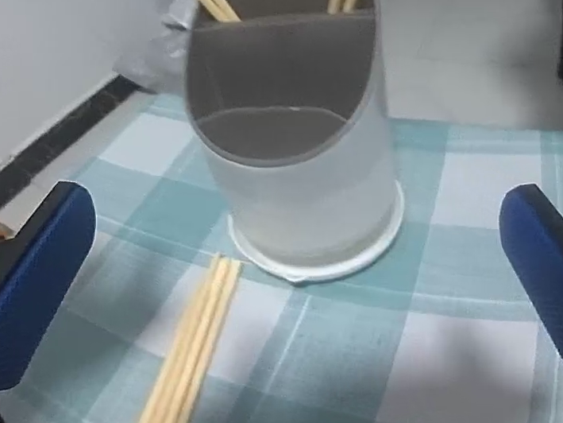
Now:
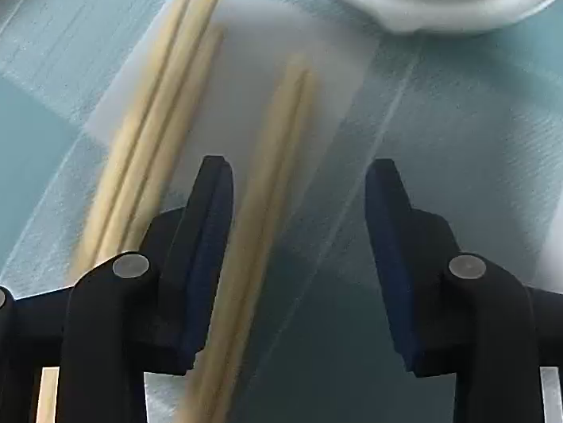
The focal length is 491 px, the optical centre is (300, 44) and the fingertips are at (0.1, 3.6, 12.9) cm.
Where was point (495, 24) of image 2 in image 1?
[351, 271]
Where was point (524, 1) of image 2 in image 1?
[370, 256]
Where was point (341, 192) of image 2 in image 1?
[273, 362]
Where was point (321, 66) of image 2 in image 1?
[261, 308]
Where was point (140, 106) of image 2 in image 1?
[176, 348]
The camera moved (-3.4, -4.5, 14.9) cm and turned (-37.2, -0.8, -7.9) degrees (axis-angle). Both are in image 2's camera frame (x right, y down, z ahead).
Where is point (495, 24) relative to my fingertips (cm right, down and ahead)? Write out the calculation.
Same point in image 1: (351, 271)
Lens distortion: large, but it mostly cancels out here
With the camera's turn undone = (351, 271) rotated by (37.2, 0.8, 7.9) degrees = (346, -58)
Parallax in x = 346 - 495 = -149 px
Pixels from centre = 346 - 300 = 46 px
Depth = (focal length * move right - pixels from centre * move ahead) / parallax = (491 * (-3.4) - 46 * 14.9) / (-149) = (-1669.4 - 685.4) / (-149) = -2354.8 / (-149) = 15.8 cm
Right of the camera: about 6.6 cm
Down from the camera: about -0.7 cm
Offset = (right, down, depth) - fingertips = (6.6, -0.7, 15.8) - (0.1, 3.6, 12.9) = (6.5, -4.3, 2.9) cm
Between the fingers? no
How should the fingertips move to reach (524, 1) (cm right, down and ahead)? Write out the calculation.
Same point in image 1: (370, 256)
Lens distortion: too large to triangulate
Estimated depth: about 14.4 cm
Right of the camera: about 7.1 cm
Down from the camera: about -1.4 cm
Offset = (right, down, depth) - fingertips = (7.1, -1.4, 14.4) - (0.1, 3.6, 12.9) = (7.0, -5.0, 1.5) cm
Between the fingers? no
